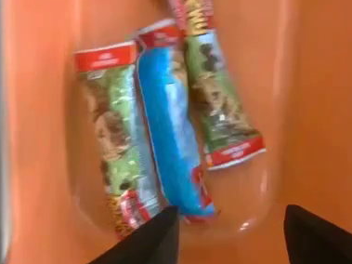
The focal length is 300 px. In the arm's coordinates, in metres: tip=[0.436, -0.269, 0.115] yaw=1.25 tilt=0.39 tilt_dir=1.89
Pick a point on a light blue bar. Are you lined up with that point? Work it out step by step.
Light blue bar: pixel (171, 118)
Spot straight below the gripper: (170, 174)
Gap right in the picture ≈ 0.000 m
Gap up in the picture ≈ 0.037 m
Picture right, in the arm's axes = (cos(yaw), sin(yaw)) = (cos(1.25), sin(1.25)) = (0.315, 0.949)
Picture up, in the arm's axes = (-sin(yaw), cos(yaw)) = (-0.949, 0.315)
Move = gap right * picture right + gap up * picture up = 0.000 * (0.315, 0.949) + 0.037 * (-0.949, 0.315) = (-0.035, 0.012) m
Goal = tip + move = (0.436, -0.269) + (-0.035, 0.012) = (0.401, -0.257) m
Length of the move = sqrt((-0.035)^2 + 0.012^2) = 0.037 m
Lined up (within 0.02 m)? 0.037 >= 0.02, so no
